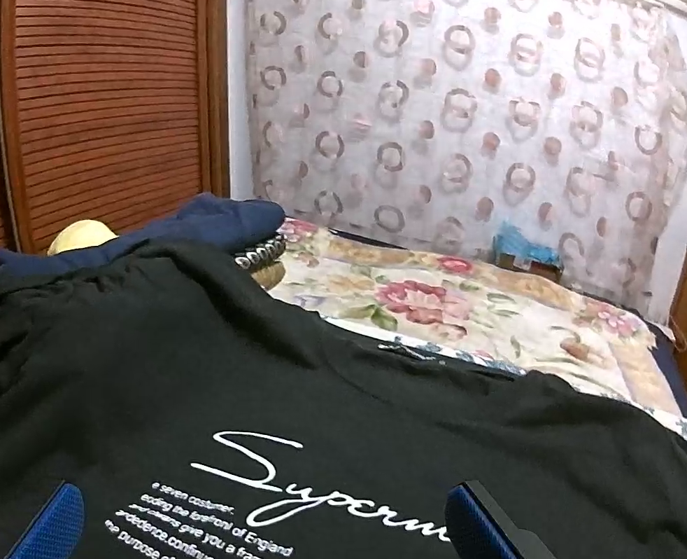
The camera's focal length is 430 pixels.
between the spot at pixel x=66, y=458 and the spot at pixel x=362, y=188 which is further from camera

the spot at pixel x=362, y=188

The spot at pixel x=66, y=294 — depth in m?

0.283m

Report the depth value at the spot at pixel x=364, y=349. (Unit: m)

0.361m

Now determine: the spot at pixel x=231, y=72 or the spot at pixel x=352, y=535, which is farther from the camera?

the spot at pixel x=231, y=72

